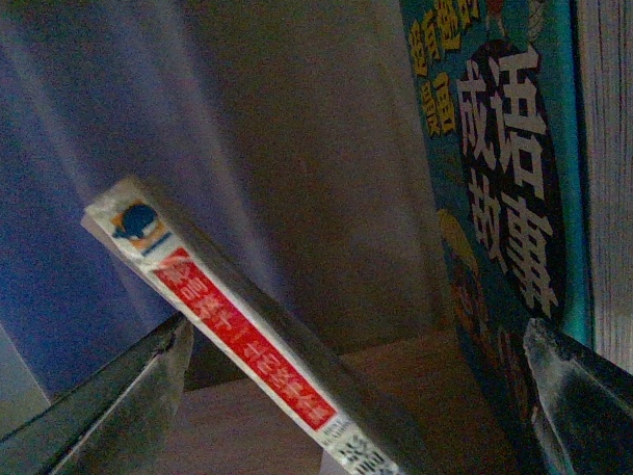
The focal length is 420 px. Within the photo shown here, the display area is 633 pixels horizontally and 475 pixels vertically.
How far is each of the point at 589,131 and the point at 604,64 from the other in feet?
0.05

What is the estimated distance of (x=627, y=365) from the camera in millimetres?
116

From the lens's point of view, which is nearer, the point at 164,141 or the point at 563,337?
the point at 563,337

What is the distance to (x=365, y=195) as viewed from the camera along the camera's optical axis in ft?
1.40

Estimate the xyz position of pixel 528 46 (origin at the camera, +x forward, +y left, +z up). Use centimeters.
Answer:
(10.2, -5.3, 4.8)

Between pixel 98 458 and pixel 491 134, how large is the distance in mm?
143

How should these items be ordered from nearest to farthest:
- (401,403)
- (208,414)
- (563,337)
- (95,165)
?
(563,337) → (401,403) → (208,414) → (95,165)

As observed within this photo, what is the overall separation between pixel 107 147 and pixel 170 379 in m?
0.38

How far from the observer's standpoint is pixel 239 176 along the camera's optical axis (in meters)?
0.41

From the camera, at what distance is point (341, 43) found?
0.38m

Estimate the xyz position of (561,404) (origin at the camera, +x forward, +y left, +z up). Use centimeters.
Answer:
(8.6, -5.2, -3.5)

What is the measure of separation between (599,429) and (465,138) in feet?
0.42

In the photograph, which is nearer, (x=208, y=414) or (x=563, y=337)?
(x=563, y=337)

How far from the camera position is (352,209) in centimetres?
43.2

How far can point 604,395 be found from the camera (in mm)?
75

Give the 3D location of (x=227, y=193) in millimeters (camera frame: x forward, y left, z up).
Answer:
(420, 90, 44)

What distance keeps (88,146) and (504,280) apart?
0.40m

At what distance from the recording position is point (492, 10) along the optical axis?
0.12 metres

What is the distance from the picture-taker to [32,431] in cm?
6.3

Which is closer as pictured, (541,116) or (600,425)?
(600,425)

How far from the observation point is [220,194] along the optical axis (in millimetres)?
421

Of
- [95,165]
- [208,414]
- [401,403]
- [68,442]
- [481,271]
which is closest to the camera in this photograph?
[68,442]

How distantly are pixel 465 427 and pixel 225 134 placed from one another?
12.56 inches
